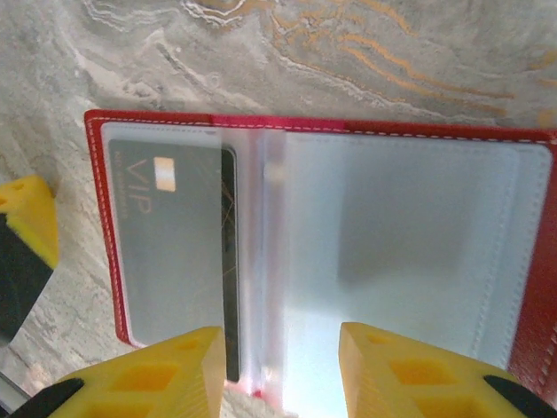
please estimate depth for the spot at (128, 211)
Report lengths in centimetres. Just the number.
13.4
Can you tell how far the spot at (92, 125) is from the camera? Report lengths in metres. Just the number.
0.132
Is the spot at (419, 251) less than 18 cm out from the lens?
Yes.
